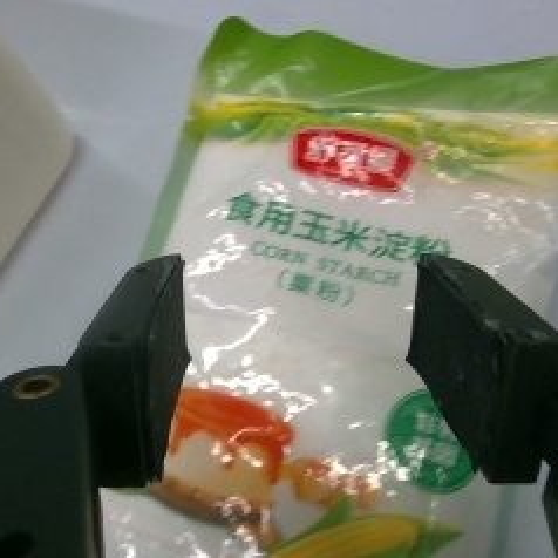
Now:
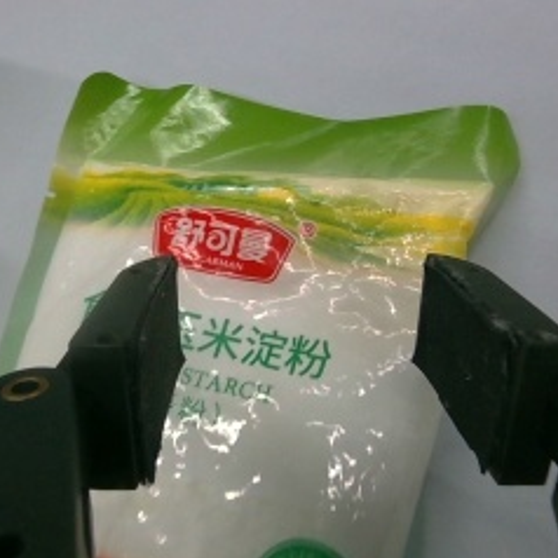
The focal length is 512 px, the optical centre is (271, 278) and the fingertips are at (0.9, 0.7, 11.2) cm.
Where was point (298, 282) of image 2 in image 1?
[421, 192]
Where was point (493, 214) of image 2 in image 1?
out of view
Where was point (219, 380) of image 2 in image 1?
[351, 268]
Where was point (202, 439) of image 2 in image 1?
[341, 313]
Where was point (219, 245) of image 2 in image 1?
[350, 159]
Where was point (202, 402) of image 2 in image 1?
[338, 284]
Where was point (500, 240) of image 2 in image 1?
out of view
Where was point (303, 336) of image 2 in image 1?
[426, 236]
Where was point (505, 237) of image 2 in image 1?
out of view
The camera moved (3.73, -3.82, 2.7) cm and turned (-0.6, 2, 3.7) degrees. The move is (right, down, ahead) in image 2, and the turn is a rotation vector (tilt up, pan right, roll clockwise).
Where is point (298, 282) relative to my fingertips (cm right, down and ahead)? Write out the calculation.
In image 1: (421, 192)
Lens distortion: small
Without the rotation = (421, 192) rotated by (0.6, -2, -3.7) degrees = (396, 178)
Disparity in y = 178 - 282 = -104 px
Pixels from centre = 178 - 278 = -100 px
Depth = (focal length * move down - pixels from centre * move ahead) / disparity = (512 * (-3.82) - (-100) * 2.7) / (-104) = (-1955.84 - (-270)) / (-104) = -1685.84 / (-104) = 16.2 cm
Right of the camera = (x - centre x) * depth / focal length = (298 - 271) * 16.2 / 512 = 0.9 cm
Down from the camera = (y - centre y) * depth / focal length = (282 - 278) * 16.2 / 512 = 0.1 cm
From the fingertips = (right, down, depth) - fingertips = (0.9, 0.1, 16.2) - (0.9, 0.7, 11.2) = (0.0, -0.6, 5.0) cm
Is that point where the fingertips would close? no
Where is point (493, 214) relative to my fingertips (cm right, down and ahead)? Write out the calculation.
In image 1: out of view, so can't triangulate
Depth by eye ≈ 16.0 cm
Right of the camera = (x - centre x) * depth / focal length = (493 - 271) * 16.0 / 512 = 6.9 cm
Down from the camera = (y - centre y) * depth / focal length = (214 - 278) * 16.0 / 512 = -2.0 cm
From the fingertips = (right, down, depth) - fingertips = (6.9, -2.0, 16.0) - (0.9, 0.7, 11.2) = (6.0, -2.7, 4.8) cm
Is that point where the fingertips would close? no
